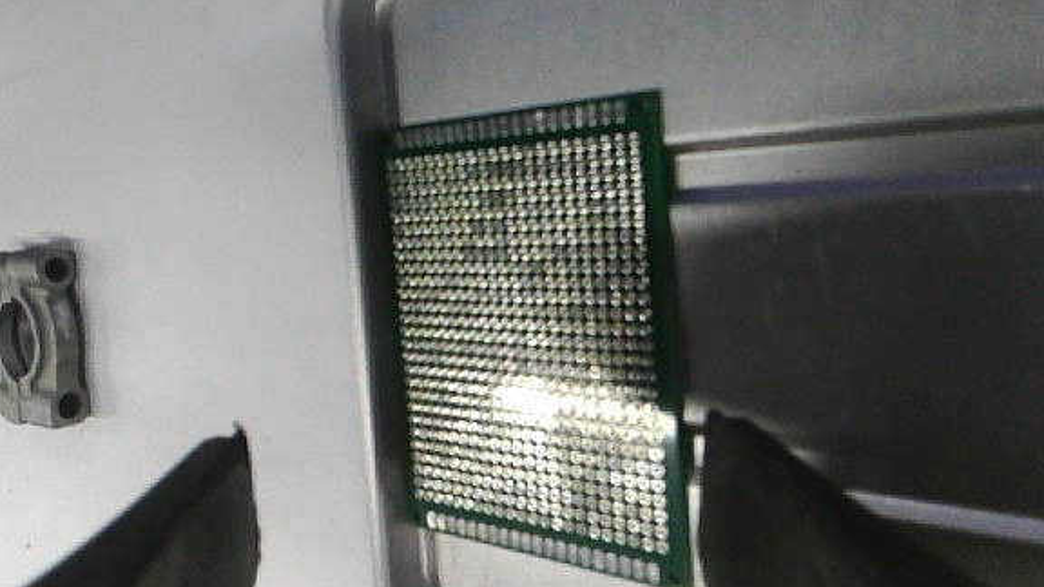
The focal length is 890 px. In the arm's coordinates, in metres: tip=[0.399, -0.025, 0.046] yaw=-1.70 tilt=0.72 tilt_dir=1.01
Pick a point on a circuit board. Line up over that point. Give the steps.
Circuit board: at (539, 345)
Going straight down, the gripper lands at: (622, 429)
Error right in the image ≈ -0.017 m
Error up in the image ≈ 0.012 m
Image right, in the arm's axes = (cos(yaw), sin(yaw)) = (cos(-1.70), sin(-1.70)) = (-0.129, -0.992)
Image up, in the arm's axes = (-sin(yaw), cos(yaw)) = (0.992, -0.129)
Move = error right × image right + error up × image up = -0.017 × (-0.129, -0.992) + 0.012 × (0.992, -0.129) = (0.014, 0.015) m
Goal = tip + move = (0.399, -0.025) + (0.014, 0.015) = (0.413, -0.010) m
Length of the move = √(0.014² + 0.015²) = 0.021 m
Lined up to begin with (within 0.02 m)? 0.021 ≥ 0.02, so no
